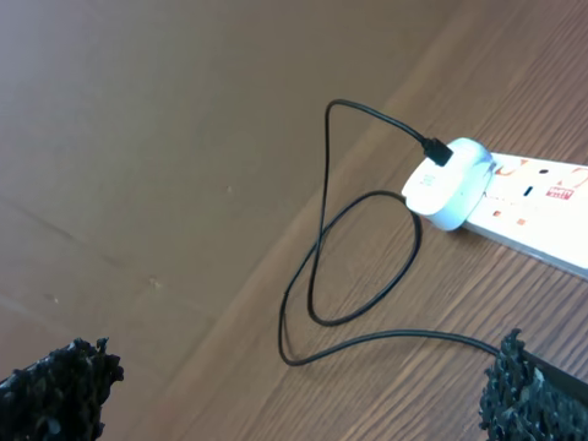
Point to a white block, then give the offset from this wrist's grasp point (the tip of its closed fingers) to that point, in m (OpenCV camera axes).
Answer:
(448, 184), offset (0.114, -0.061, 0.199)

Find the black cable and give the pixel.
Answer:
(312, 277)

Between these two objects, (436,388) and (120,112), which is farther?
(120,112)

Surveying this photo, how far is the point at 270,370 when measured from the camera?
1.464 ft

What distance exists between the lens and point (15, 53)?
0.511 meters

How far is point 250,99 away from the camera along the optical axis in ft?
1.948

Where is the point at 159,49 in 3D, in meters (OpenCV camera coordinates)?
(-0.185, -0.236, 0.548)

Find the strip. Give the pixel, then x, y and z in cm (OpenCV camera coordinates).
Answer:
[573, 214], at (16.5, -0.3, 22.8)

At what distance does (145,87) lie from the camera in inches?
21.93

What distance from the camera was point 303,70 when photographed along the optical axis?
599mm

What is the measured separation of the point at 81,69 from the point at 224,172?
0.768 ft

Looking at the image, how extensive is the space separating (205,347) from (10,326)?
0.958 feet

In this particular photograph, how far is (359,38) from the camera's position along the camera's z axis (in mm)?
604

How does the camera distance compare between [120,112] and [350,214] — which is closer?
[350,214]

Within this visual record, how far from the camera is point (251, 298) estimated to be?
23.92 inches

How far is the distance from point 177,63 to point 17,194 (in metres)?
0.289

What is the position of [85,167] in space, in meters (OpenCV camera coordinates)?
(-0.297, -0.076, 0.568)

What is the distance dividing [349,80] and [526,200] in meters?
0.415

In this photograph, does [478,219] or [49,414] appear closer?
[49,414]

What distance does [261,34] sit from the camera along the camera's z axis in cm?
57.2
